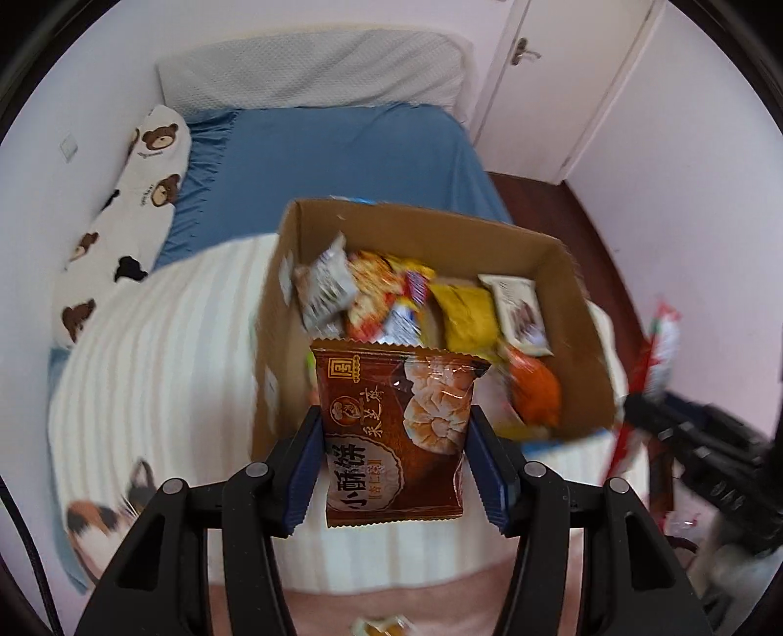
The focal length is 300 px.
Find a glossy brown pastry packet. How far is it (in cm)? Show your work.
Pixel: (391, 436)
Edges: (324, 434), (467, 424)
Apparent span = √((467 - 324)² + (434 - 424)²) = 143 px
True span ≈ 5.0 cm
Distance = focal length × true span / apparent span = 300 × 5.0 / 143 = 10.5 cm
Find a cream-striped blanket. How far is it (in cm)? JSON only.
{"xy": [161, 343], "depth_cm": 27.4}
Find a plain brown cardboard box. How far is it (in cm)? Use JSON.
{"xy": [577, 304], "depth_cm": 31.7}
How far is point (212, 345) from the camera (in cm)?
29.1
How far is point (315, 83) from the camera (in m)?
1.027
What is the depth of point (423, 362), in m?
0.098
